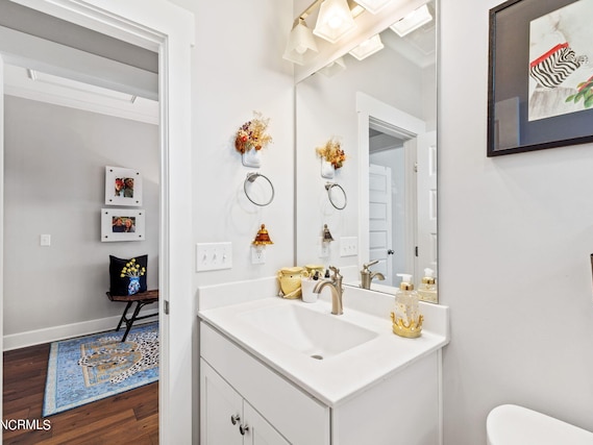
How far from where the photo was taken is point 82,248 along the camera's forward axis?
312 centimetres

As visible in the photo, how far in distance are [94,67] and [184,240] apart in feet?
3.59

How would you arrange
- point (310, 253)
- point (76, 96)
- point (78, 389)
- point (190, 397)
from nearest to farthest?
point (190, 397)
point (310, 253)
point (78, 389)
point (76, 96)

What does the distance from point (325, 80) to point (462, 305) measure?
1.23 m

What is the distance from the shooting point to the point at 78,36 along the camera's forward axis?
1429mm

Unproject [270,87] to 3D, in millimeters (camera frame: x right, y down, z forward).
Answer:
(-140, -726, 1529)

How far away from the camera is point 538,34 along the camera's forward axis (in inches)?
32.3

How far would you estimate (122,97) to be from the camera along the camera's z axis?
3104 mm

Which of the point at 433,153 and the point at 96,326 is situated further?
the point at 96,326

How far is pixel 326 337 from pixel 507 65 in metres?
1.14

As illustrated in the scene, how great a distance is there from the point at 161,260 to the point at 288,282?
0.62 metres

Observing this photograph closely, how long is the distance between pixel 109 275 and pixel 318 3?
3331 millimetres

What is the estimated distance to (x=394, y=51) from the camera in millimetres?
1200

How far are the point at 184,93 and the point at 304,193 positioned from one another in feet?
2.50

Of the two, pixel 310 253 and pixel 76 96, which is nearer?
pixel 310 253

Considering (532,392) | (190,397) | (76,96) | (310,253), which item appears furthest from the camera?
(76,96)

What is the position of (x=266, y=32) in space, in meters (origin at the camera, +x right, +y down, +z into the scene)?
(-0.16, -1.01, 1.52)

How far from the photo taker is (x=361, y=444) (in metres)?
0.71

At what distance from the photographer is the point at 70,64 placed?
1.42 meters

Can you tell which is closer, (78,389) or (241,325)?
(241,325)

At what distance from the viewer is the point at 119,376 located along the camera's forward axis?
7.42 ft

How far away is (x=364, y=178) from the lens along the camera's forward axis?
138 cm

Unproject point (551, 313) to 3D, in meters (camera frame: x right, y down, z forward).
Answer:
(0.70, 0.25, 0.80)
